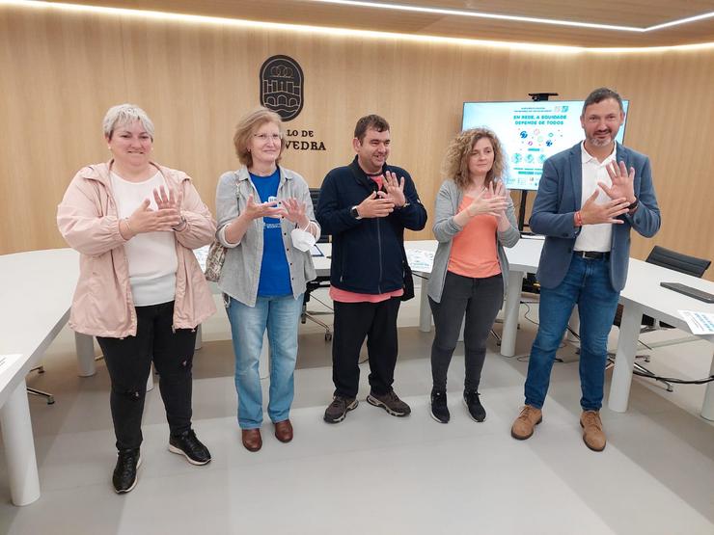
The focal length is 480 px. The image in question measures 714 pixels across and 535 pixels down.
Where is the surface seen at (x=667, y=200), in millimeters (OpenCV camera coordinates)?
(3678, -789, 5730)

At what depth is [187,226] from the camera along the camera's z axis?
1899mm

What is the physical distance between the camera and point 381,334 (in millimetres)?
2602

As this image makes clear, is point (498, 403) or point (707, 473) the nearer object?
point (707, 473)

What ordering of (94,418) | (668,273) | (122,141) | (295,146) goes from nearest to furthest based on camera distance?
(122,141)
(94,418)
(668,273)
(295,146)

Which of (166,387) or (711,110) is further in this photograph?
(711,110)

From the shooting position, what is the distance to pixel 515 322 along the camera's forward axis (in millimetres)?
3654

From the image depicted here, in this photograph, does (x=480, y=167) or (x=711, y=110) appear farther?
(x=711, y=110)

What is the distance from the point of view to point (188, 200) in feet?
6.61

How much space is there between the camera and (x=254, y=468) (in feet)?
7.52

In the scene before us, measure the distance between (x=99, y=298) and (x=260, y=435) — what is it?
1.12m

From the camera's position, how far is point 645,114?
18.4 ft

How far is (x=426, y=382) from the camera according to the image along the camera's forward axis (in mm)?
3227

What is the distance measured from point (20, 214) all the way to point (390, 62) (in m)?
4.06

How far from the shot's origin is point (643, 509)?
2092 mm

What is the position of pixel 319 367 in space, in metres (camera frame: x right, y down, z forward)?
(-0.26, 0.71, 3.41)

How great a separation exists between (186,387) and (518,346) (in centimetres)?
265

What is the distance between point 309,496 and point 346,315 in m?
0.85

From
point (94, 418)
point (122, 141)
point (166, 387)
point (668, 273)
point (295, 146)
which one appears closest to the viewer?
point (122, 141)

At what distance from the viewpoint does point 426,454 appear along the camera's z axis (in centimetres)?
244

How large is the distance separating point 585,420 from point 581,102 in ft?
11.3

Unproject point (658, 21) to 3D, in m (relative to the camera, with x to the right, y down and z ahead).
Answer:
(2.73, -2.23, 4.37)

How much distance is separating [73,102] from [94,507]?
3948 mm
